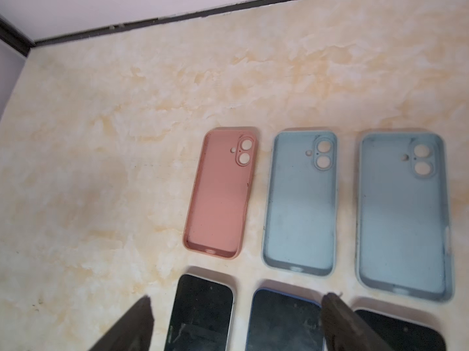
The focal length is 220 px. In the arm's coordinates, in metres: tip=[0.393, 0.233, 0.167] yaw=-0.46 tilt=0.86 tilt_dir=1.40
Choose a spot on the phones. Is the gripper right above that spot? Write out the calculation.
Phones: at (282, 337)
Spot straight below the gripper: (283, 286)
Gap right in the picture ≈ -0.004 m
Gap up in the picture ≈ -0.042 m
Picture right, in the arm's axes = (cos(yaw), sin(yaw)) = (cos(-0.46), sin(-0.46)) = (0.896, -0.444)
Picture up, in the arm's axes = (-sin(yaw), cos(yaw)) = (0.444, 0.896)
Move = gap right × picture right + gap up × picture up = -0.004 × (0.896, -0.444) + (-0.042) × (0.444, 0.896) = (-0.022, -0.036) m
Goal = tip + move = (0.393, 0.233) + (-0.022, -0.036) = (0.371, 0.197) m
Length of the move = √((-0.022)² + (-0.036)²) = 0.042 m
Lined up (within 0.02 m)? 0.042 ≥ 0.02, so no
